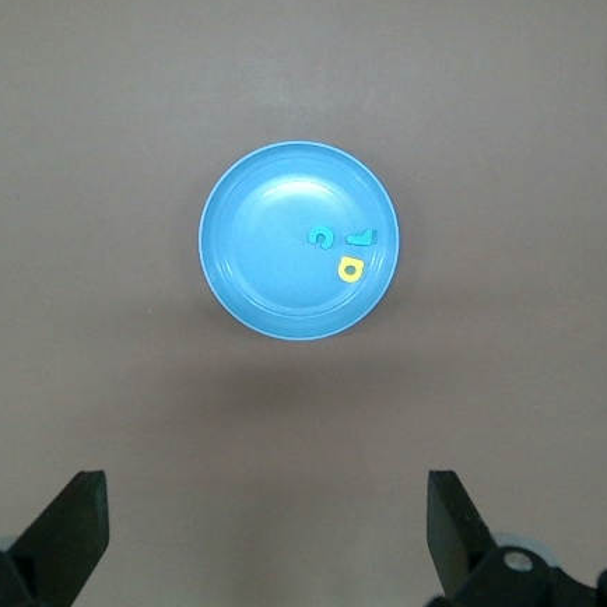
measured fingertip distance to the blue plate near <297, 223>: 41 cm
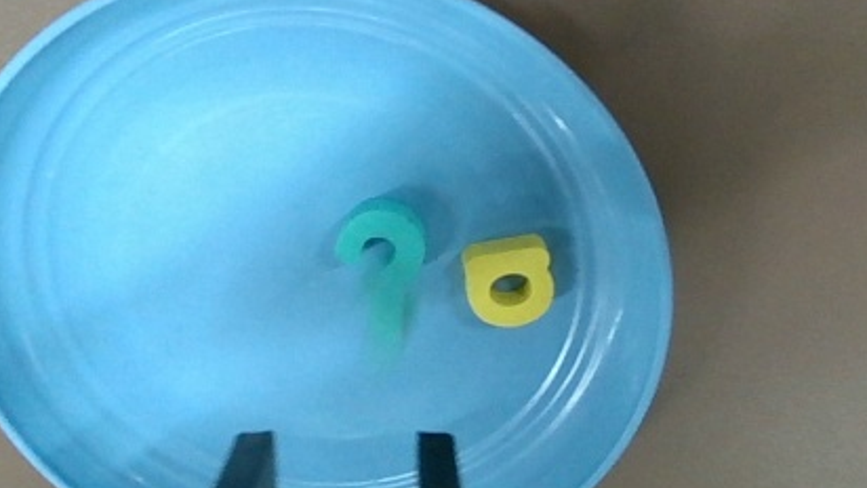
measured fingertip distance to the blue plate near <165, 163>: 11 cm
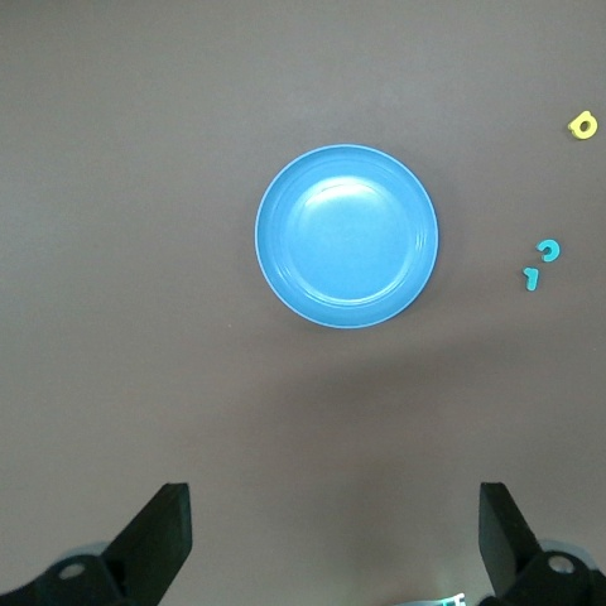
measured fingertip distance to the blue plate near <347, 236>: 41 cm
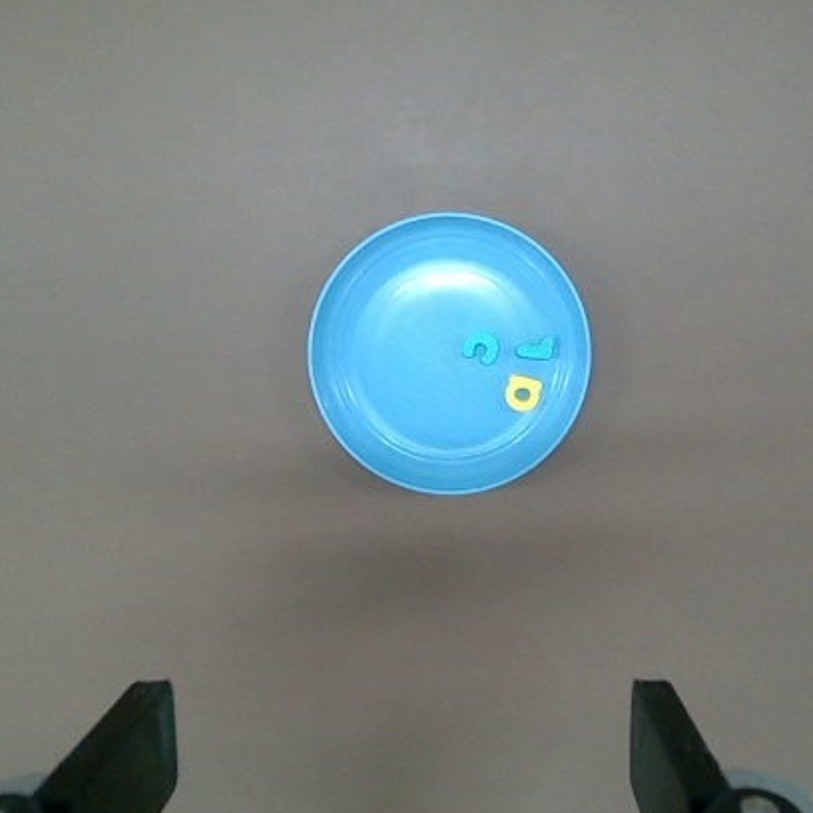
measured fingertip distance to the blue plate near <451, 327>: 41 cm
